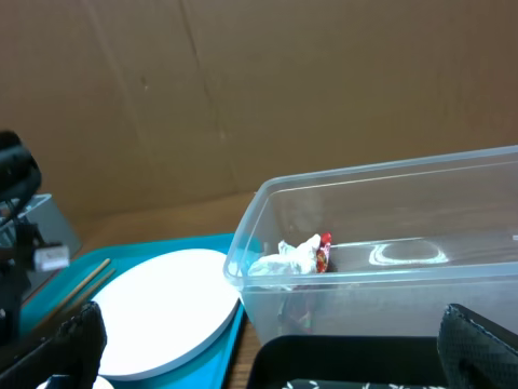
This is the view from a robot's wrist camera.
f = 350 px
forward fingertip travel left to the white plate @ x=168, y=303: 9.6 inches.
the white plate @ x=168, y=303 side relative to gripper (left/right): Left.
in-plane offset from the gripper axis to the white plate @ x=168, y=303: Left: 4.7 inches and down: 8.4 inches.
